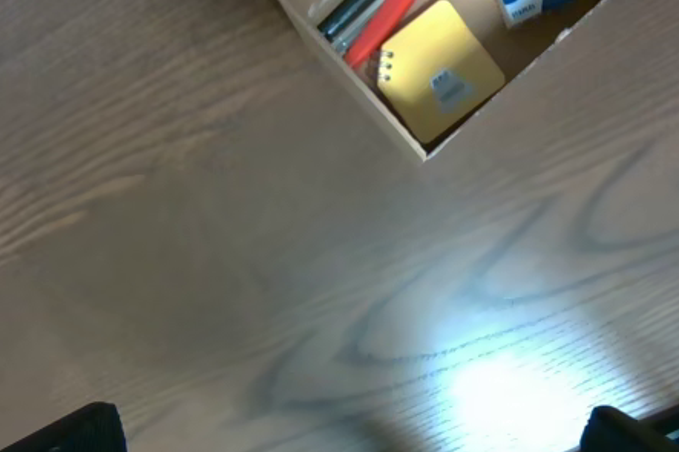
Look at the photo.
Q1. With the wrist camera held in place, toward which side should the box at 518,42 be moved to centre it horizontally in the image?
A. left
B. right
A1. A

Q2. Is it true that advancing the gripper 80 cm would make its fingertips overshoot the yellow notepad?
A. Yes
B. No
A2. A

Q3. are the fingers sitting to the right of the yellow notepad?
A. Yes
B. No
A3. B

